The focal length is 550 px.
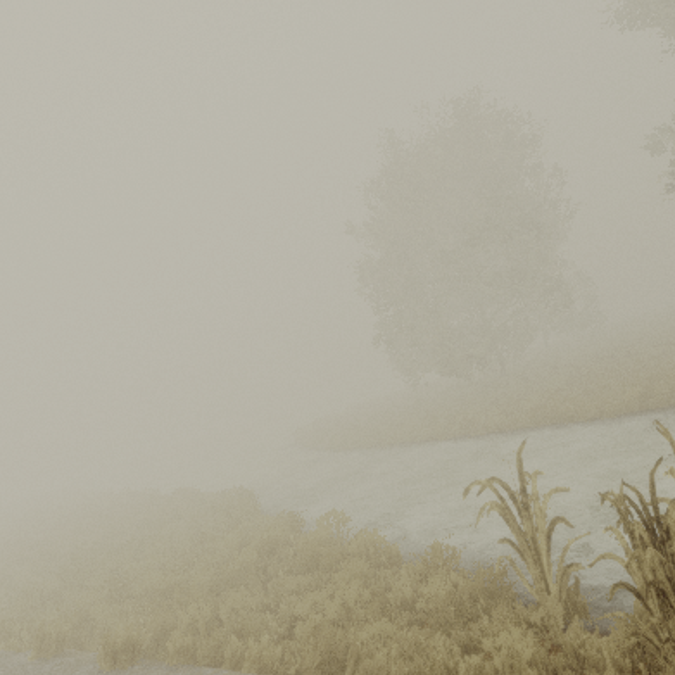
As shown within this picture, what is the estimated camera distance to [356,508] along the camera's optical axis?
565 inches

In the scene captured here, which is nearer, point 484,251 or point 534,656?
point 534,656

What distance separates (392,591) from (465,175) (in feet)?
80.1

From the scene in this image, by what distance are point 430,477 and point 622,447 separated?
517 centimetres

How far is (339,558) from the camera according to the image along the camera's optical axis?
8.98 metres

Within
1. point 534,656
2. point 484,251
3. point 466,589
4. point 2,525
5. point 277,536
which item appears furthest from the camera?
point 2,525

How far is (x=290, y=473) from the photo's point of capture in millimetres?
24025

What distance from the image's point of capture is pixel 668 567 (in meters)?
4.31

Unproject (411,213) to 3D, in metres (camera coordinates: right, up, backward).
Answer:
(3.67, 6.02, -26.00)

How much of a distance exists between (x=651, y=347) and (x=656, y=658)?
19.7 m

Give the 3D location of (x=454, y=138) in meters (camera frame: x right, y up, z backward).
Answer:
(5.80, 9.70, -25.98)

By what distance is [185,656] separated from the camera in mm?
7282

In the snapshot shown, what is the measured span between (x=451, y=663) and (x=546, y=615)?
1.25 meters

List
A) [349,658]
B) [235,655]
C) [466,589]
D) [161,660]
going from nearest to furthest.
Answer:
[349,658] < [466,589] < [235,655] < [161,660]

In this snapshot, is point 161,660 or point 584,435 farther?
point 584,435

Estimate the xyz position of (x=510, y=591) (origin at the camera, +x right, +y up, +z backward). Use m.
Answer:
(2.11, -3.03, -6.63)

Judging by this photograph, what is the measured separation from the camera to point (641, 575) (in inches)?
176

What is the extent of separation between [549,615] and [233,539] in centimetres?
761

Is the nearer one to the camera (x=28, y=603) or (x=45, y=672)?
(x=45, y=672)

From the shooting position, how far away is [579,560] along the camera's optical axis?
7.42 m

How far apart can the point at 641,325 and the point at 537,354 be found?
280 inches

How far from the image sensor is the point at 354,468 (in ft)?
66.6

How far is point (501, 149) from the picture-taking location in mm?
26145
